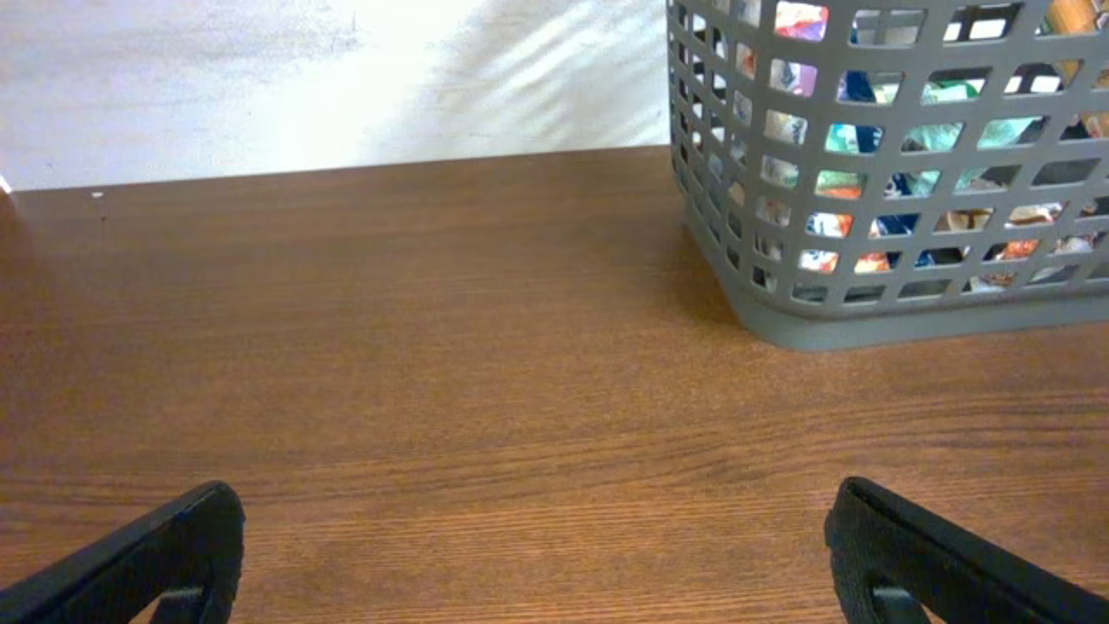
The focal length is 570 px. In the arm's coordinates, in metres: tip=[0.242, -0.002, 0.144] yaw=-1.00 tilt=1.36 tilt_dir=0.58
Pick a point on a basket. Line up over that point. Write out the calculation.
Basket: at (891, 148)
Spot straight below the gripper: below the image
Offset right in the image ≈ 0.146 m
Offset up in the image ≈ 0.184 m
Image right, in the arm's axes = (cos(yaw), sin(yaw)) = (cos(-1.00), sin(-1.00)) = (0.540, -0.841)
Image up, in the arm's axes = (-sin(yaw), cos(yaw)) = (0.841, 0.540)
Move = offset right · image right + offset up · image up = 0.146 · (0.540, -0.841) + 0.184 · (0.841, 0.540) = (0.234, -0.023) m
Target = tip + move = (0.242, -0.002) + (0.234, -0.023) = (0.476, -0.025) m
Distance to move = √(0.234² + (-0.023)²) = 0.235 m
Already lined up (within 0.02 m)? 0.235 ≥ 0.02, so no
